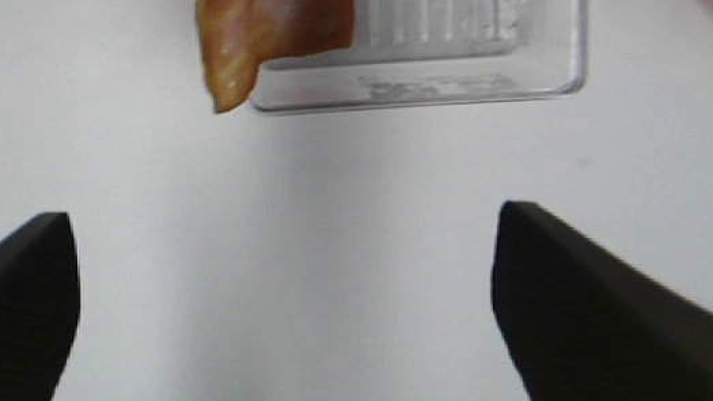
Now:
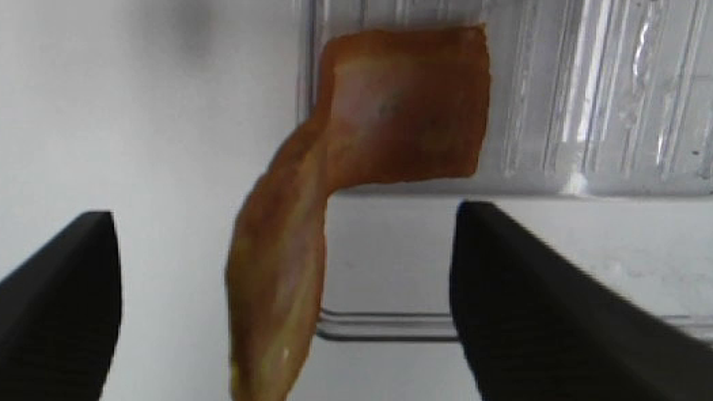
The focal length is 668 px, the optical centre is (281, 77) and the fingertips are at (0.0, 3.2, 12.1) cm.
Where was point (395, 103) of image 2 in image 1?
[298, 6]
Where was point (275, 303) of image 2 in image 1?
[222, 48]
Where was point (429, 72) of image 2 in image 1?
out of view
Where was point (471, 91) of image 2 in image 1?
out of view
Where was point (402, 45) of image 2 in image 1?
out of view
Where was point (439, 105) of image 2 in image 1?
[324, 4]
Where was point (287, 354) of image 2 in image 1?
[234, 83]
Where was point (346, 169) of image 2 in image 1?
[271, 45]
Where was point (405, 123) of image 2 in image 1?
[305, 17]
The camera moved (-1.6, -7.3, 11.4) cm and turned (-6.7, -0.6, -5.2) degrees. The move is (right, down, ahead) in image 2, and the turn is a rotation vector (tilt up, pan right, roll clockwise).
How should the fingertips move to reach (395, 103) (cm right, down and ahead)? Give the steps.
Match in image 1: (298, 6)
Lens distortion: small
Without the rotation = (298, 6) rotated by (6.7, 0.6, 5.2) degrees = (315, -72)
Shift in y = -72 - 103 = -175 px
Pixels from centre = -72 - 77 = -149 px
Depth = (focal length × move down - pixels from centre × move ahead) / shift = (668 × (-7.3) - (-149) × 11.4) / (-175) = (-4876.4 - (-1698.6)) / (-175) = -3177.8 / (-175) = 18.2 cm
Right of the camera = (x - centre x) × depth / focal length = (395 - 281) × 18.2 / 668 = 3.1 cm
Down from the camera = (y - centre y) × depth / focal length = (103 - 77) × 18.2 / 668 = 0.7 cm
Offset = (right, down, depth) - fingertips = (3.1, 0.7, 18.2) - (0.0, 3.2, 12.1) = (3.1, -2.5, 6.1) cm
Is that point where the fingertips would close? no
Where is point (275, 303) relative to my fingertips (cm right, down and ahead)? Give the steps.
Match in image 1: (222, 48)
Lens distortion: small
Without the rotation = (222, 48) rotated by (6.7, 0.6, 5.2) degrees = (235, -36)
Shift in y = -36 - 303 = -339 px
Pixels from centre = -36 - 77 = -113 px
Depth = (focal length × move down - pixels from centre × move ahead) / shift = (668 × (-7.3) - (-113) × 11.4) / (-339) = (-4876.4 - (-1288.2)) / (-339) = -3588.2 / (-339) = 10.6 cm
Right of the camera = (x - centre x) × depth / focal length = (275 - 281) × 10.6 / 668 = -0.1 cm
Down from the camera = (y - centre y) × depth / focal length = (303 - 77) × 10.6 / 668 = 3.6 cm
Offset = (right, down, depth) - fingertips = (-0.1, 3.6, 10.6) - (0.0, 3.2, 12.1) = (-0.1, 0.4, -1.5) cm
Is that point where the fingertips would close? yes
